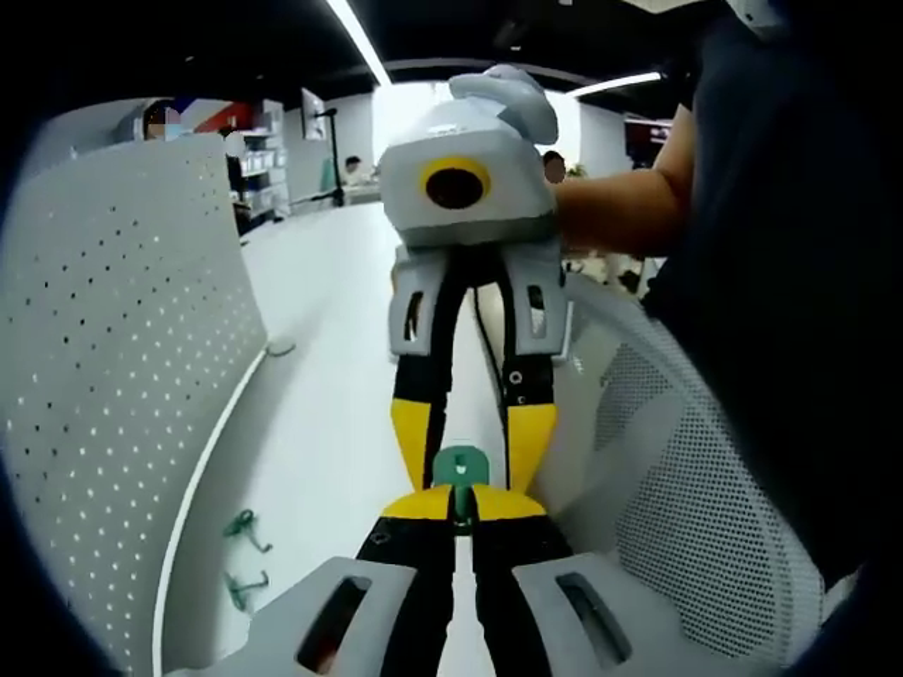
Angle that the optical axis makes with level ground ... 35 deg
